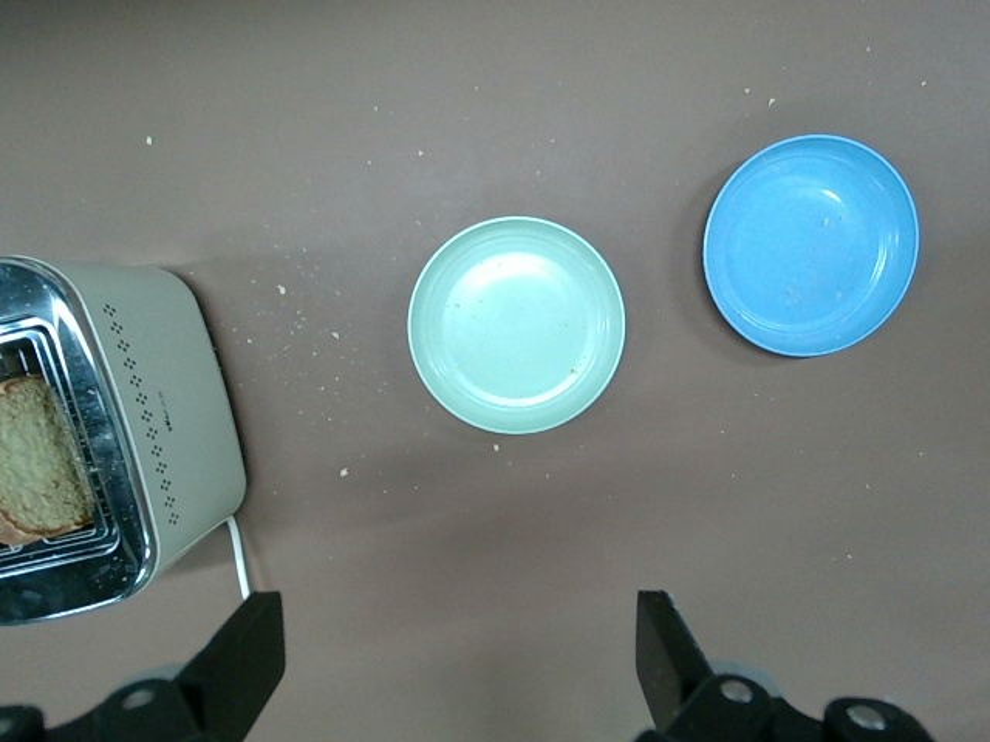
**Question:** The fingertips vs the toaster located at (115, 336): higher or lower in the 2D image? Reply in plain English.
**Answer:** In the 2D image, the fingertips appear lower than the toaster located at (115, 336).

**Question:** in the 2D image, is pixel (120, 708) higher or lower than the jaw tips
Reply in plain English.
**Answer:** In the 2D image, pixel (120, 708) appears lower than the jaw tips.

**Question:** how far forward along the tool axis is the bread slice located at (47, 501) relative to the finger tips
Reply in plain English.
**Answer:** For the fingertips to be even with the bread slice located at (47, 501), the arm must advance 224 millimetres.

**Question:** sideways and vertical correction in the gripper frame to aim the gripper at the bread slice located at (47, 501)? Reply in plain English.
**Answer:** The alignment correction needed for the bread slice located at (47, 501) in the end effector's frame is 289 millimetres left and 39 millimetres down.

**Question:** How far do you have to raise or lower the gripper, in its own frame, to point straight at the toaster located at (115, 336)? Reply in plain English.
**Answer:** The TCP, moving up or down in the gripper's frame to center on the toaster located at (115, 336), needs to go 69 millimetres up.

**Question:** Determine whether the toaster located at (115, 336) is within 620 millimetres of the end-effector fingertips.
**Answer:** yes

